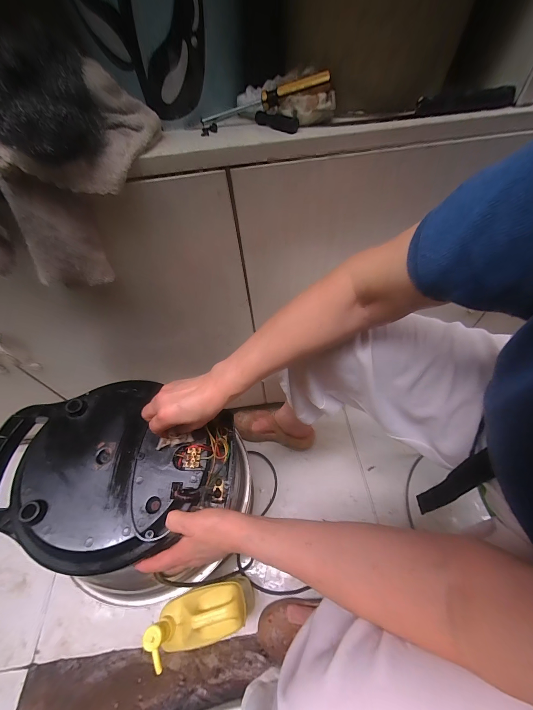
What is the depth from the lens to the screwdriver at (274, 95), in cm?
32.2
